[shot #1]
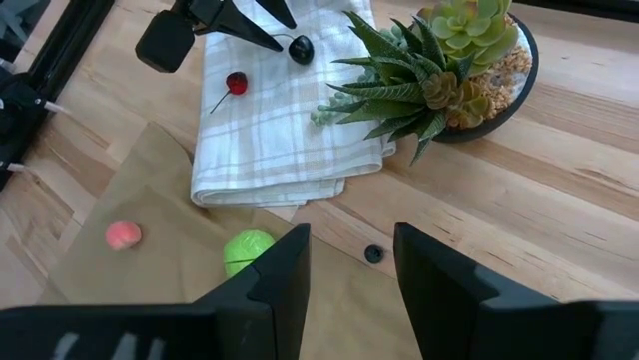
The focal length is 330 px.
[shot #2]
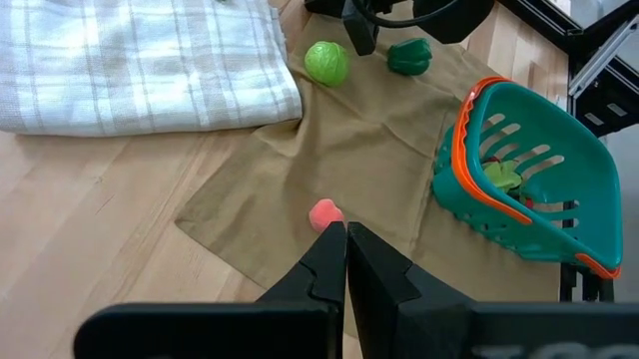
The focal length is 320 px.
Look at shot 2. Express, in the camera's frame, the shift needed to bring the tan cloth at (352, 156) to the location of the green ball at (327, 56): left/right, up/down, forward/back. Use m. left by 0.029 m, then up by 0.109 m, then back by 0.015 m
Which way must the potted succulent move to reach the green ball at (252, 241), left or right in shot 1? left
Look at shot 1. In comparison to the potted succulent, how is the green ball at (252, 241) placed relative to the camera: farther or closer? farther
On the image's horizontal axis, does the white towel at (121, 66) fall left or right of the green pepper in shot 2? left
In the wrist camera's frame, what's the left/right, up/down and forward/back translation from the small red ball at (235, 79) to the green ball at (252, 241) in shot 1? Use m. right by 0.029 m, then down by 0.158 m, then back by 0.055 m
